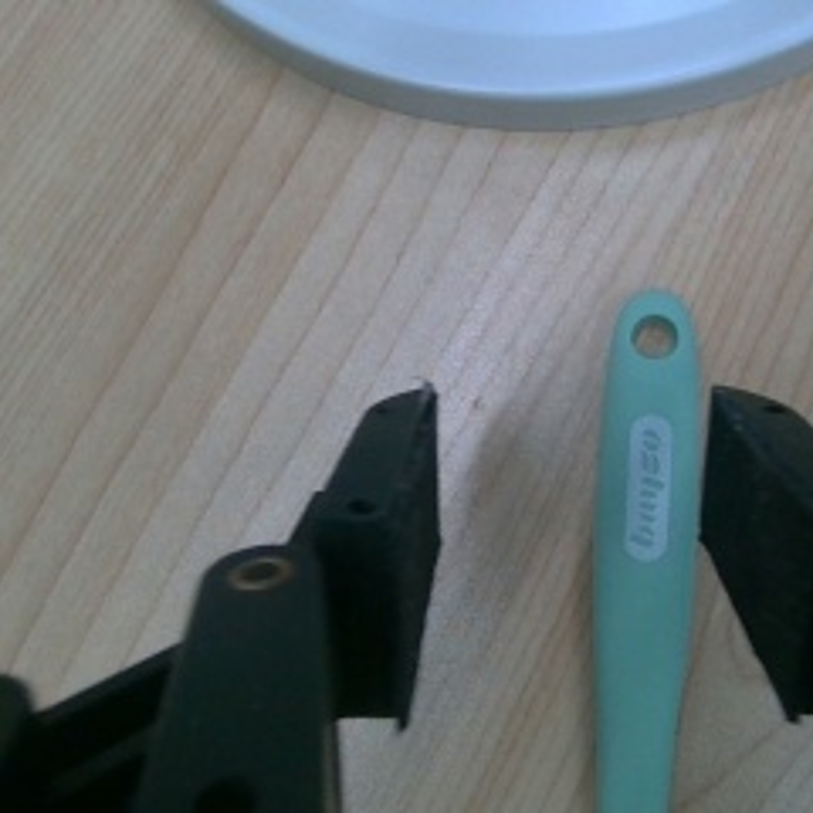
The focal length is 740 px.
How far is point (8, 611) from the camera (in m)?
0.145
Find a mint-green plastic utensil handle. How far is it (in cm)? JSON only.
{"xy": [645, 560], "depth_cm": 12.4}
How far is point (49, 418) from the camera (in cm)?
14.6
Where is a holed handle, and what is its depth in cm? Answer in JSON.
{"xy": [648, 509], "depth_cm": 12.4}
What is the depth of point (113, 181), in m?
0.147
